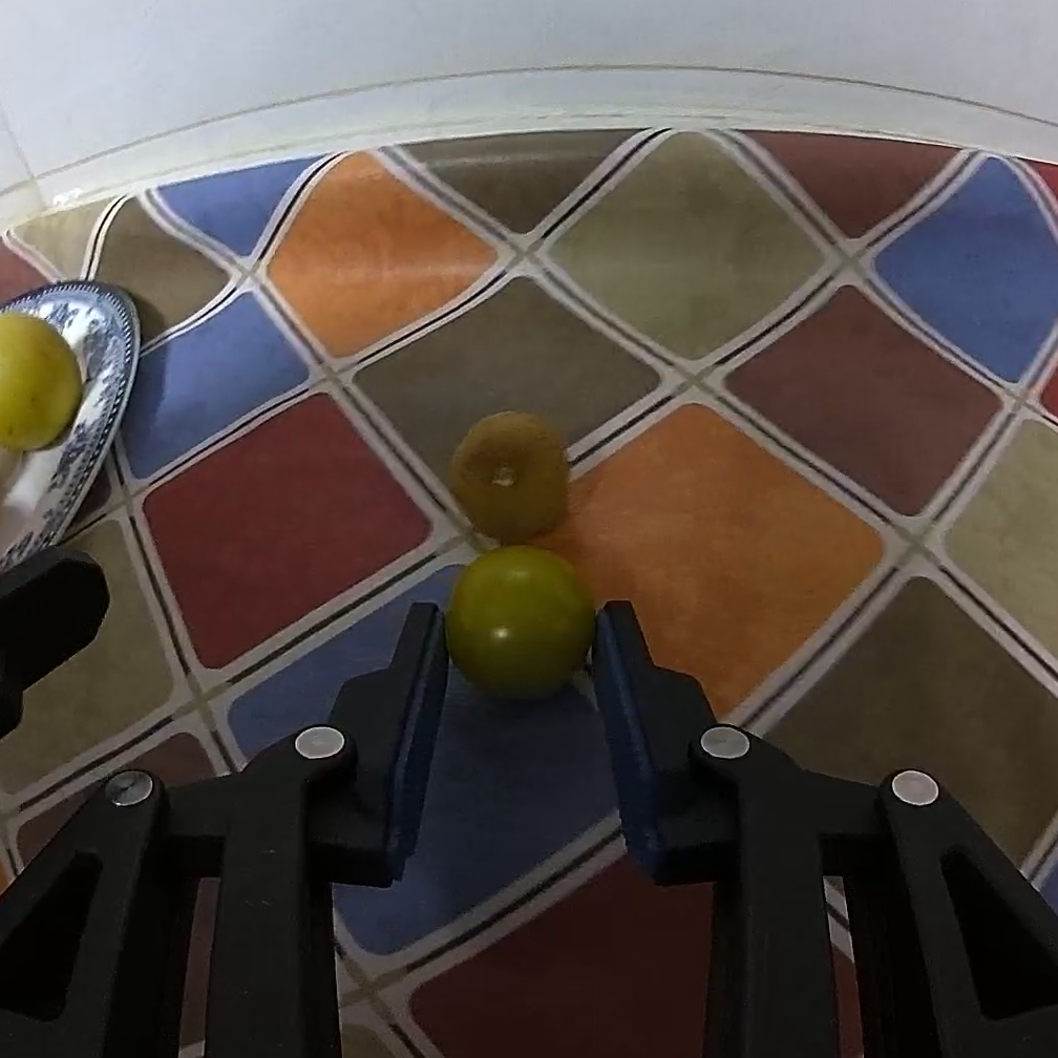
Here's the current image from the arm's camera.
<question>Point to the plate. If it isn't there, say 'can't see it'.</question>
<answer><118, 365></answer>
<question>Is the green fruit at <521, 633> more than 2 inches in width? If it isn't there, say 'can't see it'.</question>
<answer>no</answer>
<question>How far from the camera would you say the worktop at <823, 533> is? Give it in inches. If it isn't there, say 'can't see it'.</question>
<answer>5.6 inches</answer>
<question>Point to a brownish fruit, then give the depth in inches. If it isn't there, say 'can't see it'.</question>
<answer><510, 475>, 5.4 inches</answer>
